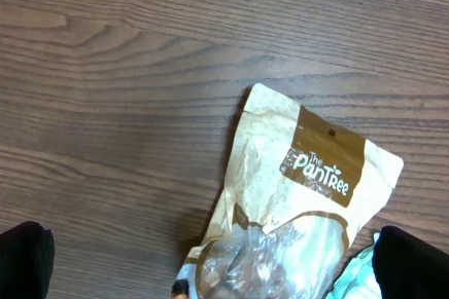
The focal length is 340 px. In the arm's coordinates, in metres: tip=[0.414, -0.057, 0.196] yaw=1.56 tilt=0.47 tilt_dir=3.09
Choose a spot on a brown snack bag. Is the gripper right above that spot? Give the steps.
Brown snack bag: pixel (312, 178)
Where the gripper would land: (201, 166)
Error right in the image ≈ 0.086 m
Error up in the image ≈ -0.004 m
Image right, in the arm's axes = (cos(yaw), sin(yaw)) = (cos(1.56), sin(1.56)) = (0.011, 1.000)
Image up, in the arm's axes = (-sin(yaw), cos(yaw)) = (-1.000, 0.011)
Move = error right * image right + error up * image up = 0.086 * (0.011, 1.000) + (-0.004) * (-1.000, 0.011) = (0.005, 0.086) m
New position = tip + move = (0.414, -0.057) + (0.005, 0.086) = (0.419, 0.029) m
Length of the move = sqrt(0.005^2 + 0.086^2) = 0.086 m
Lined up (within 0.02 m)? 0.086 >= 0.02, so no
